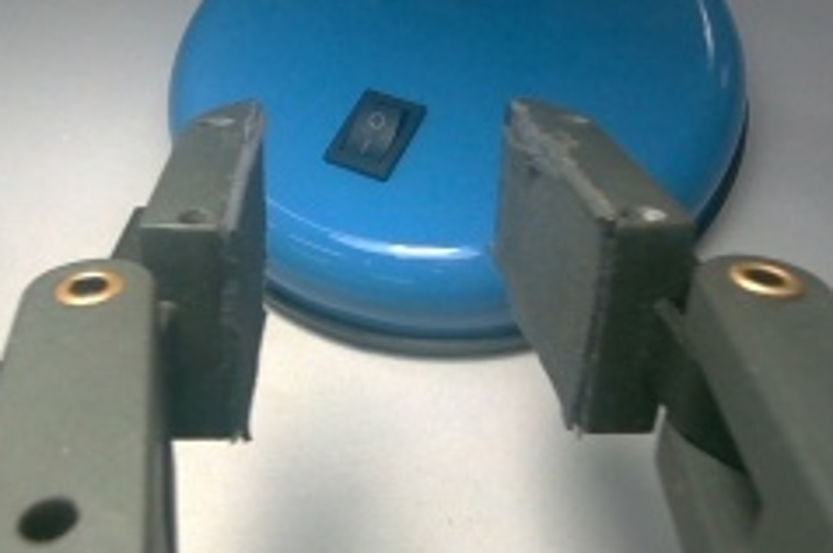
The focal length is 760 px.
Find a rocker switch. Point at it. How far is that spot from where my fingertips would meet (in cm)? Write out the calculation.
Where the fingertips would meet: pixel (387, 215), depth ≈ 11.2 cm
Rocker switch: pixel (376, 131), depth ≈ 16.8 cm
Forward = object depth − fingertip depth = 16.8 − 11.2 = 5.6 cm
Right of the fingertips ≈ 0.2 cm
Down from the fingertips ≈ -1.5 cm
Distance = √(forward² + right² + down²) = √(5.6² + 0.2² + (-1.5)²) = 5.8 cm
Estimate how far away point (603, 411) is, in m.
0.082
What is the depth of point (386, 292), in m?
0.156
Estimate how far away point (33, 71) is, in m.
0.235
